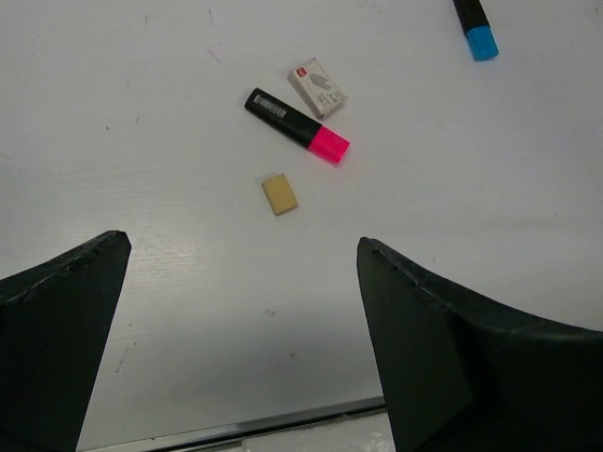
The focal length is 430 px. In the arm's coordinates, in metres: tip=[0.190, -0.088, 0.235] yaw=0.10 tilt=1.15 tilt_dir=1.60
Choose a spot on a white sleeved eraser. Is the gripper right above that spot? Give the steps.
White sleeved eraser: pixel (311, 81)
Going straight down, the gripper lands at: (210, 282)
Gap right in the image ≈ 0.088 m
Gap up in the image ≈ 0.188 m
Image right, in the arm's axes = (cos(yaw), sin(yaw)) = (cos(0.10), sin(0.10)) = (0.995, 0.100)
Image up, in the arm's axes = (-sin(yaw), cos(yaw)) = (-0.100, 0.995)
Move = gap right × image right + gap up × image up = 0.088 × (0.995, 0.100) + 0.188 × (-0.100, 0.995) = (0.069, 0.196) m
New position = tip + move = (0.190, -0.088) + (0.069, 0.196) = (0.259, 0.108) m
Distance to move = √(0.069² + 0.196²) = 0.208 m
Lined up (within 0.02 m)? 0.208 ≥ 0.02, so no
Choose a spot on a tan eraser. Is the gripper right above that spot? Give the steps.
Tan eraser: pixel (277, 189)
Going straight down, the gripper lands at: (210, 282)
Gap right in the image ≈ 0.055 m
Gap up in the image ≈ 0.082 m
Image right, in the arm's axes = (cos(yaw), sin(yaw)) = (cos(0.10), sin(0.10)) = (0.995, 0.100)
Image up, in the arm's axes = (-sin(yaw), cos(yaw)) = (-0.100, 0.995)
Move = gap right × image right + gap up × image up = 0.055 × (0.995, 0.100) + 0.082 × (-0.100, 0.995) = (0.047, 0.087) m
New position = tip + move = (0.190, -0.088) + (0.047, 0.087) = (0.237, -0.001) m
Distance to move = √(0.047² + 0.087²) = 0.099 m
Lined up (within 0.02 m)? 0.099 ≥ 0.02, so no
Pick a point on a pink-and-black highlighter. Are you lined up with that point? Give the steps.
Pink-and-black highlighter: pixel (306, 132)
Going straight down, the gripper lands at: (210, 282)
Gap right in the image ≈ 0.082 m
Gap up in the image ≈ 0.135 m
Image right, in the arm's axes = (cos(yaw), sin(yaw)) = (cos(0.10), sin(0.10)) = (0.995, 0.100)
Image up, in the arm's axes = (-sin(yaw), cos(yaw)) = (-0.100, 0.995)
Move = gap right × image right + gap up × image up = 0.082 × (0.995, 0.100) + 0.135 × (-0.100, 0.995) = (0.068, 0.143) m
New position = tip + move = (0.190, -0.088) + (0.068, 0.143) = (0.258, 0.055) m
Distance to move = √(0.068² + 0.143²) = 0.158 m
Lined up (within 0.02 m)? 0.158 ≥ 0.02, so no
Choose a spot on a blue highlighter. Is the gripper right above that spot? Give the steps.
Blue highlighter: pixel (469, 9)
Going straight down, the gripper lands at: (210, 282)
Gap right in the image ≈ 0.267 m
Gap up in the image ≈ 0.292 m
Image right, in the arm's axes = (cos(yaw), sin(yaw)) = (cos(0.10), sin(0.10)) = (0.995, 0.100)
Image up, in the arm's axes = (-sin(yaw), cos(yaw)) = (-0.100, 0.995)
Move = gap right × image right + gap up × image up = 0.267 × (0.995, 0.100) + 0.292 × (-0.100, 0.995) = (0.236, 0.317) m
New position = tip + move = (0.190, -0.088) + (0.236, 0.317) = (0.426, 0.229) m
Distance to move = √(0.236² + 0.317²) = 0.395 m
Lined up (within 0.02 m)? 0.395 ≥ 0.02, so no
